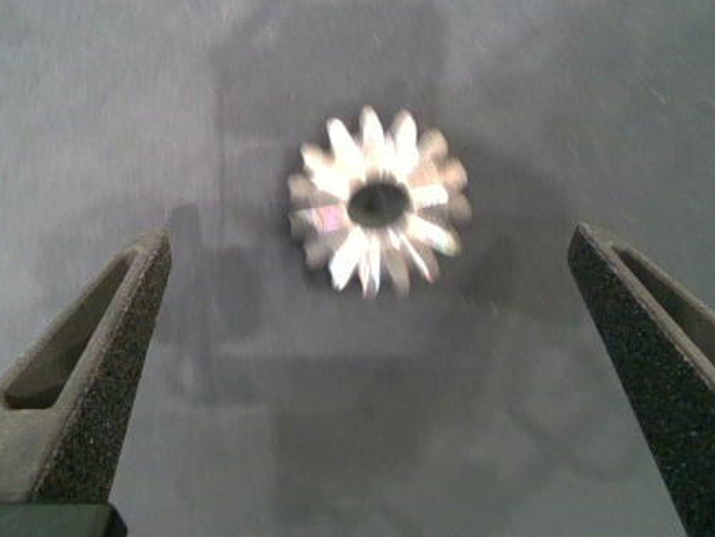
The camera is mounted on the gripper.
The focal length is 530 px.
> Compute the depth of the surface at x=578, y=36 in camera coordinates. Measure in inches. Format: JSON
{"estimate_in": 5.2}
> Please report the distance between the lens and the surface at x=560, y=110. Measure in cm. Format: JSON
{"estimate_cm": 13.9}
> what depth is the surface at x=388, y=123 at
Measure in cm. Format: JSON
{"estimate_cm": 13.9}
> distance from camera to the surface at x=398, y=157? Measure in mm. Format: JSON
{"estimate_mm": 121}
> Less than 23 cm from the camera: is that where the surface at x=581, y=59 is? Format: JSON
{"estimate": true}
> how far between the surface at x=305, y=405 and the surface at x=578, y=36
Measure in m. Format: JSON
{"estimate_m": 0.132}
